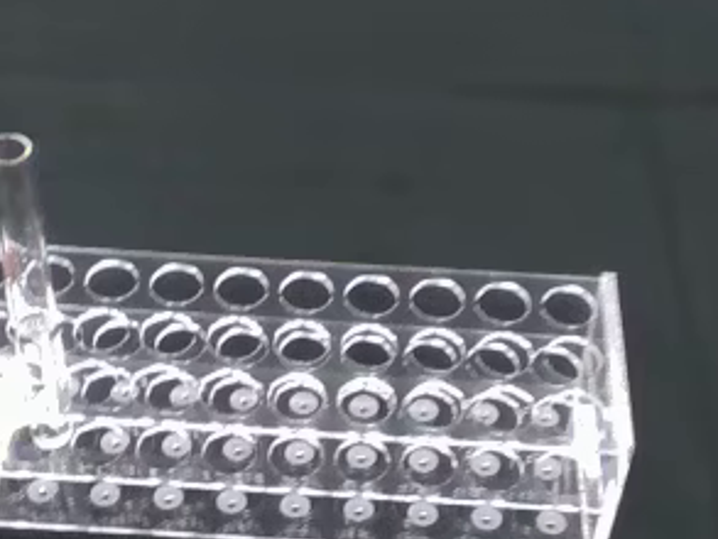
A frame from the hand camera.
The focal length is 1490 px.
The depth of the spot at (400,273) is 21.7 inches.
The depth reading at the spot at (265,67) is 29.2 inches.
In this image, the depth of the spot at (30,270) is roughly 19.8 inches.
